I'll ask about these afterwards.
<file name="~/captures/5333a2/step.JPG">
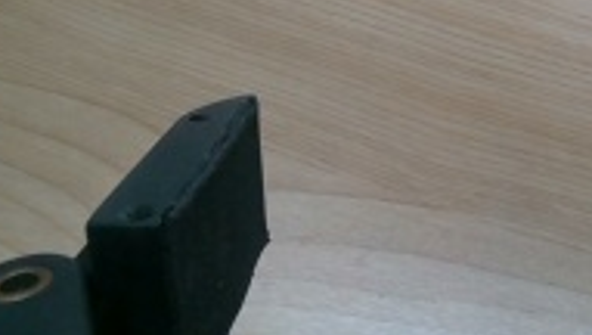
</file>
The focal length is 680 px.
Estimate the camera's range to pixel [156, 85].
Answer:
The depth is 0.200 m.
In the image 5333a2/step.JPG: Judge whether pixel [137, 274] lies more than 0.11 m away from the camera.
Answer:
no
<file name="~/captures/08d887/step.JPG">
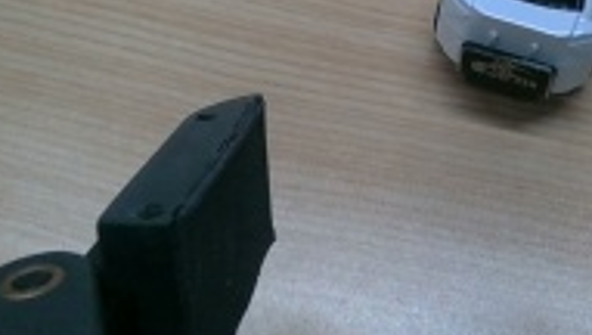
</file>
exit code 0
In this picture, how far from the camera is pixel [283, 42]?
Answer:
Close to 0.176 m.
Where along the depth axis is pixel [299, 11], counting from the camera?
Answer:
Its depth is about 0.181 m.
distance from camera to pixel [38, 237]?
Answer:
It's roughly 0.157 m from the lens.
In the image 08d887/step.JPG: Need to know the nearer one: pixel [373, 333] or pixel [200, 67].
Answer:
Pixel [373, 333] is nearer the lens.
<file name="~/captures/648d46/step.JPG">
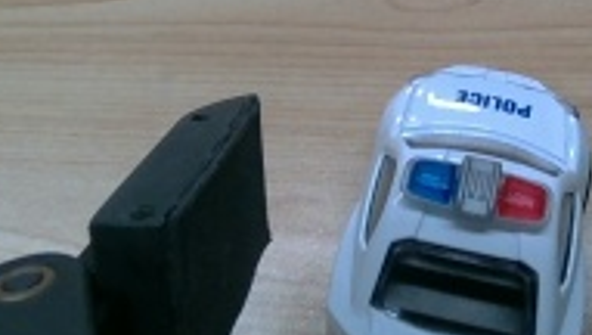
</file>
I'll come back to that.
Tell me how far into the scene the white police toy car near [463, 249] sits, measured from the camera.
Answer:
Estimated at 0.097 m.
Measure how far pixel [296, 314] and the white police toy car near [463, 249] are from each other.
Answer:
Roughly 0.044 m in a straight line.
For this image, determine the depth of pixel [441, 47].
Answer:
Somewhere near 0.152 m.
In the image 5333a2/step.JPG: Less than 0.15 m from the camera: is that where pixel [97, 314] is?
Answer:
yes
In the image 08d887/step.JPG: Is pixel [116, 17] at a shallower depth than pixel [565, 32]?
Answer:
no
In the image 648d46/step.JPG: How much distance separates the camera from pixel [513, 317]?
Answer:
About 0.097 m from the camera.
